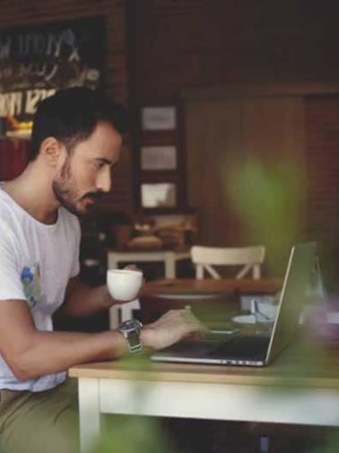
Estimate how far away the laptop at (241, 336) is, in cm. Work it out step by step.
Opposite edges: (159, 361), (314, 242)
True size ≈ 38.8 cm
Size in the image = √((314 − 159)² + (361 − 242)²) = 195 px
Focal length ≈ 750 px
Distance = focal length × true size ÷ size in the image = 750 × 38.8 ÷ 195 = 149.2 cm
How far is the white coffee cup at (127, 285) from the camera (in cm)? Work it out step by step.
Opposite edges: (106, 283), (142, 283)
True size ≈ 9.0 cm
Size in the image = 142 − 106 = 36 px
Distance = focal length × true size ÷ size in the image = 750 × 9.0 ÷ 36 = 187.5 cm
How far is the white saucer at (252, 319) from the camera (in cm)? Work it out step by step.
Opposite edges: (230, 319), (274, 319)
True size ≈ 12.2 cm
Size in the image = 274 − 230 = 44 px
Distance = focal length × true size ÷ size in the image = 750 × 12.2 ÷ 44 = 208.0 cm
